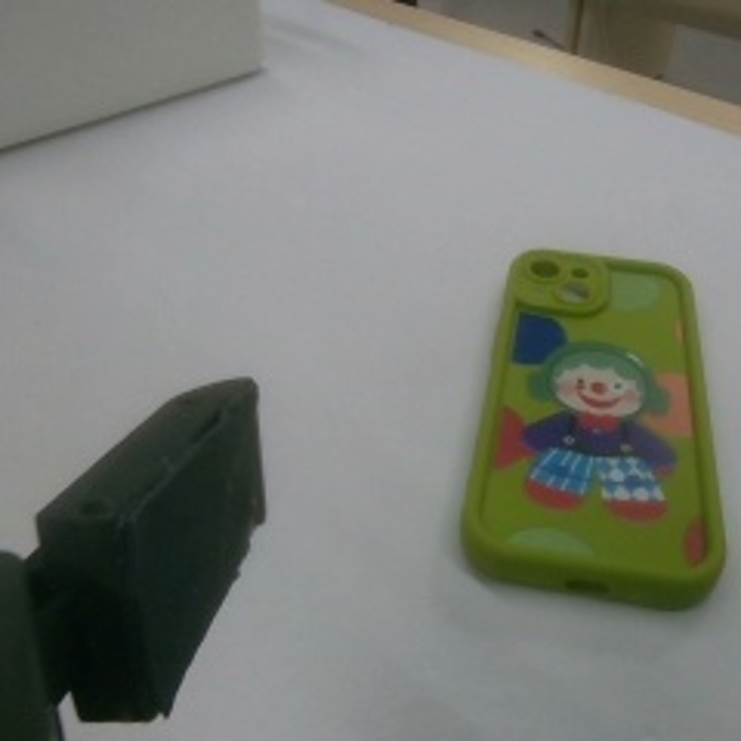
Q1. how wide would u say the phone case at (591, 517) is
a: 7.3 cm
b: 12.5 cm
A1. a

